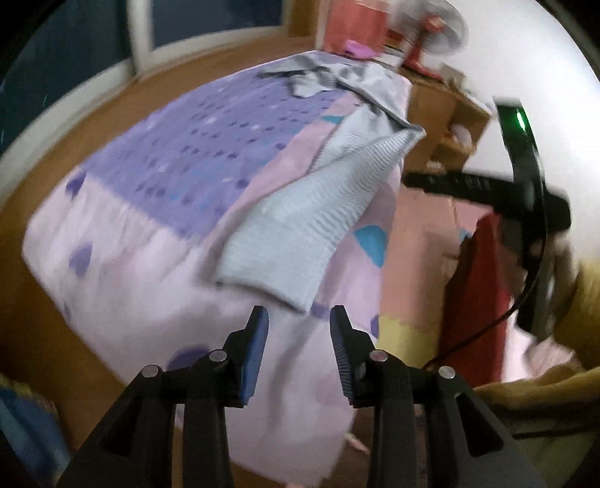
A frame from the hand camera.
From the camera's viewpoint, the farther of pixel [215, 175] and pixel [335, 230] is pixel [215, 175].
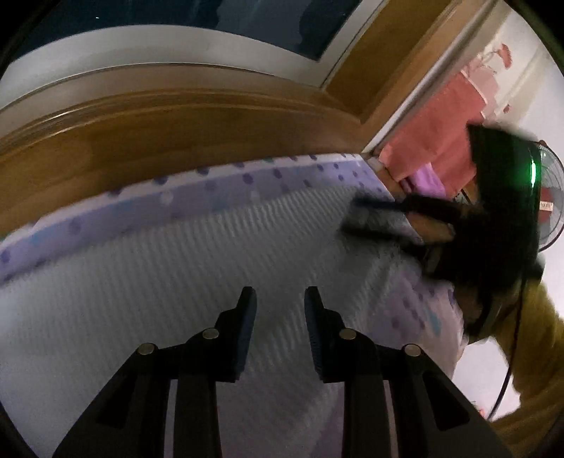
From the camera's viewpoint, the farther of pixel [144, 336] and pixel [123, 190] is pixel [123, 190].
